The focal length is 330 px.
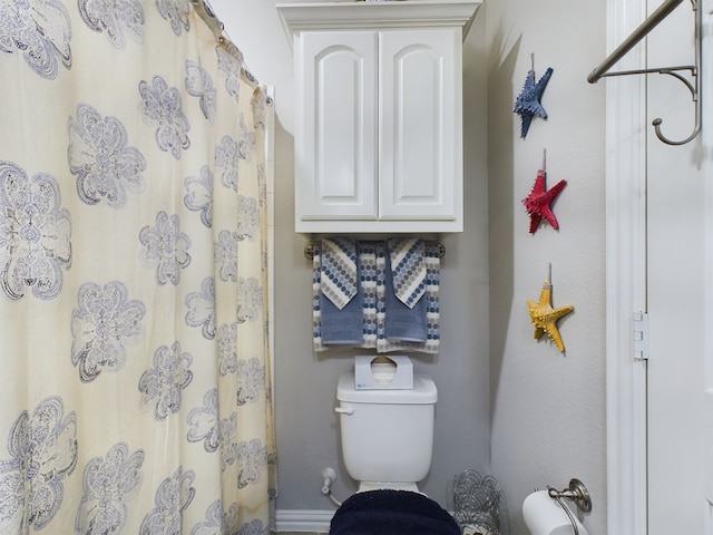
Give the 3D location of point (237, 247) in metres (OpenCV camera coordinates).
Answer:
(-0.41, -0.07, 1.14)

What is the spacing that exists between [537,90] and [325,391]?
138cm

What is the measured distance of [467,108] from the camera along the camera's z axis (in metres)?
1.46

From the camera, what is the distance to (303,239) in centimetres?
150

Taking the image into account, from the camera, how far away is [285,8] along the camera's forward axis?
3.67 ft

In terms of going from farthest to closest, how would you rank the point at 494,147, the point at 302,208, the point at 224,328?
1. the point at 494,147
2. the point at 302,208
3. the point at 224,328

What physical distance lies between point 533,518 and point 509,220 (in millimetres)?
936

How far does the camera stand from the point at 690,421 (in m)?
0.58

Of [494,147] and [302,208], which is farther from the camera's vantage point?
[494,147]

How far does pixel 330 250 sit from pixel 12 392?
103 cm

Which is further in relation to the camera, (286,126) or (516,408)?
(286,126)

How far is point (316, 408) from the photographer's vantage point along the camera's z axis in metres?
1.50

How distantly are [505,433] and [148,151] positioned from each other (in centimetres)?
149

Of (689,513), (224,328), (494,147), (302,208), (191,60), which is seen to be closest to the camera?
(689,513)

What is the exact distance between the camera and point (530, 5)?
3.57ft

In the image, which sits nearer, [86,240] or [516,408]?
[86,240]

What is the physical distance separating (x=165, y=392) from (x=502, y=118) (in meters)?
1.45

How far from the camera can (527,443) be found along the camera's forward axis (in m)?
1.11

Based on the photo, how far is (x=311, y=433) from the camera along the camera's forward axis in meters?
1.50

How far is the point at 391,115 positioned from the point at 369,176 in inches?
8.9

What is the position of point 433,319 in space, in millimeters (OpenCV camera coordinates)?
(324, 217, 1386)

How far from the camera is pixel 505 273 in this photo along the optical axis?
1310mm

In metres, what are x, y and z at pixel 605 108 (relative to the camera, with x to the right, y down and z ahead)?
(0.57, -0.36, 0.76)
